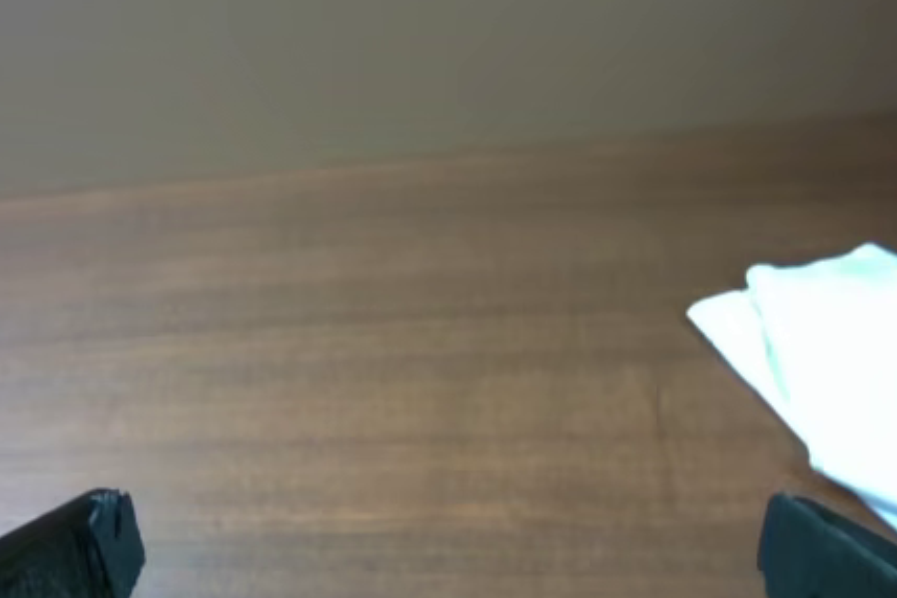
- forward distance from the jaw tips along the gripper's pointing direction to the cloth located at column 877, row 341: 9.5 in.
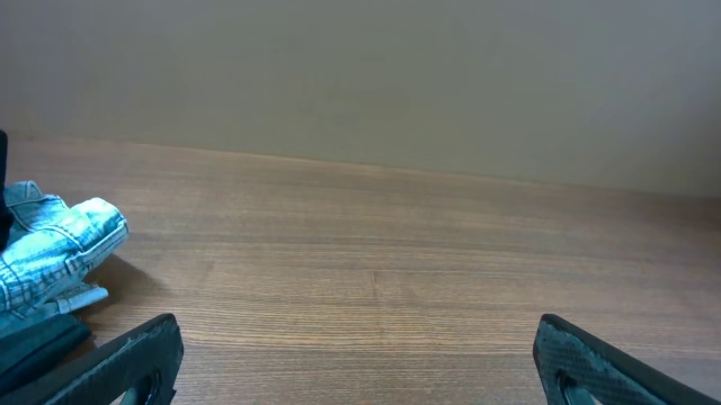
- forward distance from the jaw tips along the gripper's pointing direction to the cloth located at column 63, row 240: 5.9 in.
